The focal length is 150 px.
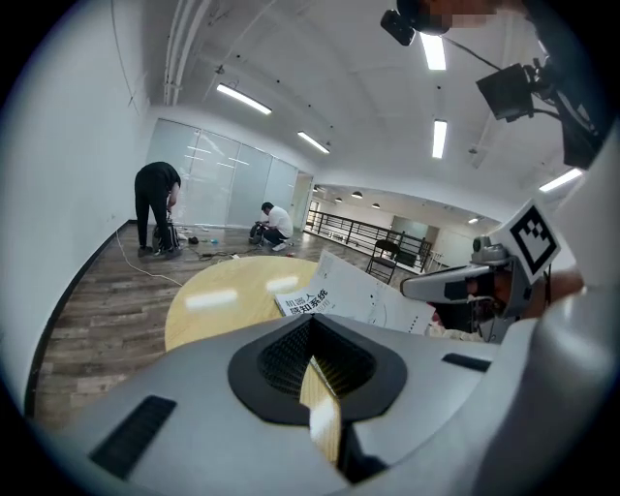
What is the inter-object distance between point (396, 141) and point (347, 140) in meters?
1.69

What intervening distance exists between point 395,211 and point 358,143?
2.82 metres

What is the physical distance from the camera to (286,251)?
299.5 cm

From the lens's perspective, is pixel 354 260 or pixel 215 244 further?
pixel 354 260

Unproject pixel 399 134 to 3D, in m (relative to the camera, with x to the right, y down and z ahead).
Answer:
(2.411, -3.068, 3.048)

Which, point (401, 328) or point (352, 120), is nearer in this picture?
point (401, 328)

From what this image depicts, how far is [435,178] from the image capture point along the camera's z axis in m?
3.14

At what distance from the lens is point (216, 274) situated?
333 mm

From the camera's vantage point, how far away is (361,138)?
3.92 metres

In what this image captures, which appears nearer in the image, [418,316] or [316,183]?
[418,316]

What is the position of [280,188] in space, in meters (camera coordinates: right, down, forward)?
(-1.018, -1.933, 4.624)

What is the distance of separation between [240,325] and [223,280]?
148 millimetres

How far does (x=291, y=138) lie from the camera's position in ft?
13.44

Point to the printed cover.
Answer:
(350, 294)

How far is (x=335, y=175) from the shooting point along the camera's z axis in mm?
5048

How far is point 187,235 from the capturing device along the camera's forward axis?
2.40m

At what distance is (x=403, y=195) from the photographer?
12.479ft

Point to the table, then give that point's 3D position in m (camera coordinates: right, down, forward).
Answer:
(213, 300), at (-0.191, 0.107, 0.247)

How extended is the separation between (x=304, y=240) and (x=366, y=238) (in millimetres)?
2225
